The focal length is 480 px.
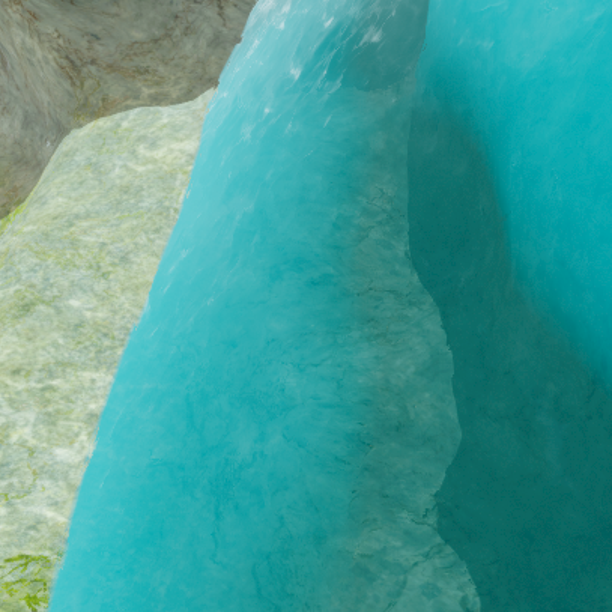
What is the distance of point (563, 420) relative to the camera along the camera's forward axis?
10.9 metres

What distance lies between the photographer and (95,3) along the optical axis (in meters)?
24.6

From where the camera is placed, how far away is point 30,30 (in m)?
23.9

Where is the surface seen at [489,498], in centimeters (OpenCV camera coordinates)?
(506, 527, 1262)

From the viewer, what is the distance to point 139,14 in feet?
79.7

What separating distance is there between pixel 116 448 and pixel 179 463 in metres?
2.01

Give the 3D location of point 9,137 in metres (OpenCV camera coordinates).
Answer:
(-15.48, -8.92, 27.54)

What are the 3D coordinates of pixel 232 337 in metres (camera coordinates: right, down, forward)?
(-2.17, 0.99, 15.19)

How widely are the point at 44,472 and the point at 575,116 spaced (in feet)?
51.2

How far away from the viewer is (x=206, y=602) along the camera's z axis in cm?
1180

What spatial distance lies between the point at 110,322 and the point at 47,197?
678 centimetres

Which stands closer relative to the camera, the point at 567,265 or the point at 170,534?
the point at 567,265

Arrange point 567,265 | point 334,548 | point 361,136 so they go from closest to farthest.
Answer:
1. point 567,265
2. point 334,548
3. point 361,136

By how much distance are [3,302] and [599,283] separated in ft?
56.6

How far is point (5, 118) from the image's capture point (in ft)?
91.0

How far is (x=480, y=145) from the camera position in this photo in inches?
544

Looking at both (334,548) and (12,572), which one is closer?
(334,548)

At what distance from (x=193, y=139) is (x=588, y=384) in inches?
675

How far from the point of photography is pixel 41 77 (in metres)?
24.7

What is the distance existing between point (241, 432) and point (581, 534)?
29.9ft

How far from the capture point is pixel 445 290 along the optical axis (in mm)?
15402

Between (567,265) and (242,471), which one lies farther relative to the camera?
(242,471)

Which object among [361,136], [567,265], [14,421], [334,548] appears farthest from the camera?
[361,136]
